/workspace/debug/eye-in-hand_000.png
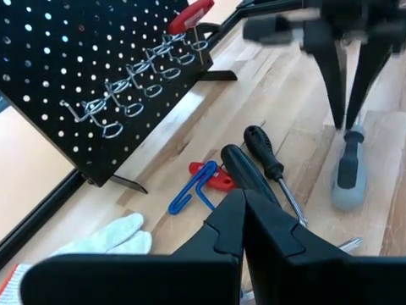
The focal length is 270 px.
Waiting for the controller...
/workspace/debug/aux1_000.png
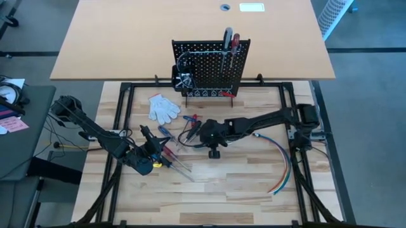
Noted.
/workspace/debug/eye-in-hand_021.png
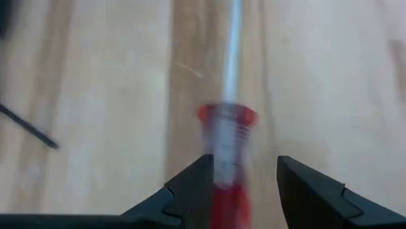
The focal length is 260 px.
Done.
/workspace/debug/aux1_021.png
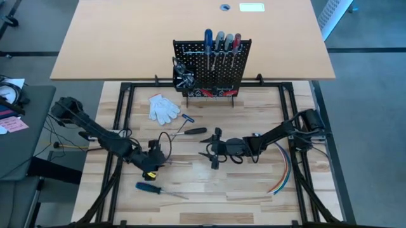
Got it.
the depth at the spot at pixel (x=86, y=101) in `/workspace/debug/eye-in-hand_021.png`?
roughly 16.2 centimetres
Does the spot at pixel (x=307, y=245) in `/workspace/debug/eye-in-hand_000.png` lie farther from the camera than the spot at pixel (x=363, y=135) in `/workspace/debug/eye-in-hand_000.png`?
no
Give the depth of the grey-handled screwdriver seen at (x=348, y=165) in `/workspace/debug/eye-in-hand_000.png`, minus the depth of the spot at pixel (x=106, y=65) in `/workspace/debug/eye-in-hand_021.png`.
8.6 centimetres
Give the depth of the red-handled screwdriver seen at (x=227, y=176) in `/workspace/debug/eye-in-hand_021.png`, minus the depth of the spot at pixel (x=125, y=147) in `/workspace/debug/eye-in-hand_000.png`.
-26.1 centimetres
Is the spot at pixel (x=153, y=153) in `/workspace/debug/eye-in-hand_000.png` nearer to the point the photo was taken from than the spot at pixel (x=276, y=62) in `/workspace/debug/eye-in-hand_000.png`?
yes
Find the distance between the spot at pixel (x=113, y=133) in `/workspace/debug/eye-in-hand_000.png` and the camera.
roughly 37.9 centimetres
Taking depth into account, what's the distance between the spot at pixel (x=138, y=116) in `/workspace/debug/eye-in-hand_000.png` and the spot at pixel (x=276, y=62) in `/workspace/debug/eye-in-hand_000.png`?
roughly 27.1 centimetres
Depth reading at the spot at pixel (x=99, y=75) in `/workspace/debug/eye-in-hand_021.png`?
roughly 16.6 centimetres
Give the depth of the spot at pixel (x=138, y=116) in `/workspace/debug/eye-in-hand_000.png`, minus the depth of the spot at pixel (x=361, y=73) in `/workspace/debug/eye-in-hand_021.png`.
26.0 centimetres
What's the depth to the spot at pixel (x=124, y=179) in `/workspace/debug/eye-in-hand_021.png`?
roughly 14.5 centimetres
